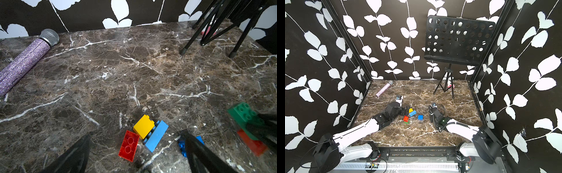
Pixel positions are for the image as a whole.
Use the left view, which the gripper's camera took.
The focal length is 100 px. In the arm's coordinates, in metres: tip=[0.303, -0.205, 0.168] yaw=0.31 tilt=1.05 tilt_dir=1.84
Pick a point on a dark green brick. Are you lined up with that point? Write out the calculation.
Dark green brick: at (242, 115)
Going straight down, the gripper lands at: (131, 145)
Gap right in the image ~ 0.222 m
Gap up in the image ~ 0.048 m
Image right, in the arm's axes = (cos(yaw), sin(yaw)) = (cos(0.31), sin(0.31)) = (0.952, 0.305)
Image up, in the arm's axes = (-sin(yaw), cos(yaw)) = (-0.305, 0.952)
Move = gap right * image right + gap up * image up = 0.222 * (0.952, 0.305) + 0.048 * (-0.305, 0.952) = (0.197, 0.113) m
New position = tip + move = (0.303, -0.205) + (0.197, 0.113) = (0.500, -0.092) m
Distance to move = sqrt(0.197**2 + 0.113**2) = 0.227 m
Lined up (within 0.02 m)? 0.227 >= 0.02, so no
